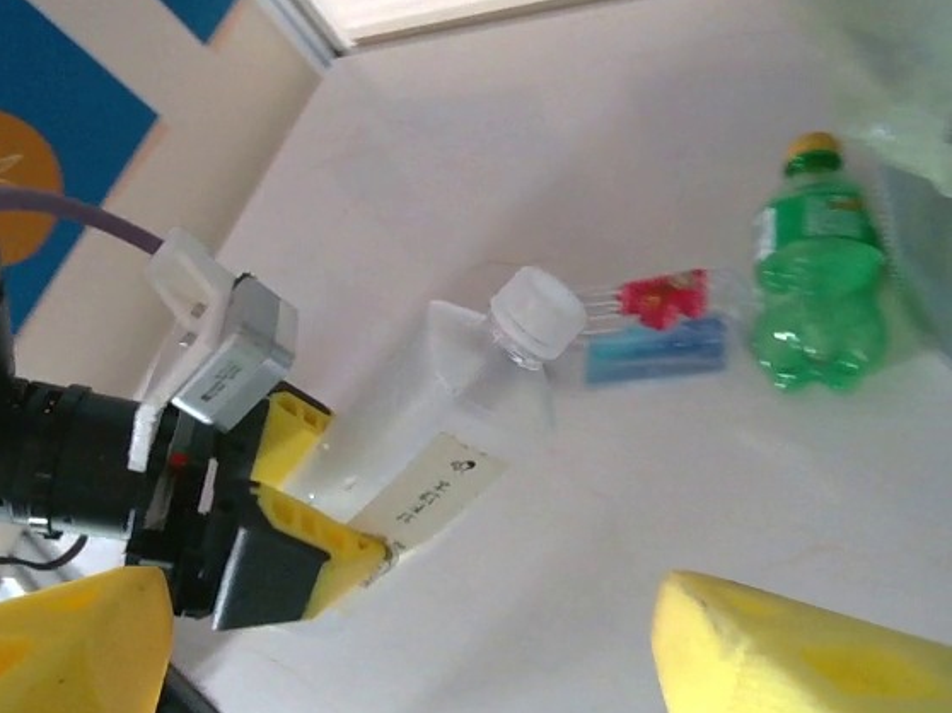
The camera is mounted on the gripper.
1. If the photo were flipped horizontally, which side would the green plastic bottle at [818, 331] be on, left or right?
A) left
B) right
A)
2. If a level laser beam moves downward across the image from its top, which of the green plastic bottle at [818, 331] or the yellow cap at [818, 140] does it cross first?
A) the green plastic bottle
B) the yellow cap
B)
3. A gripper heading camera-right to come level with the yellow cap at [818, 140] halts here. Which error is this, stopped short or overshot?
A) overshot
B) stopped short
B)
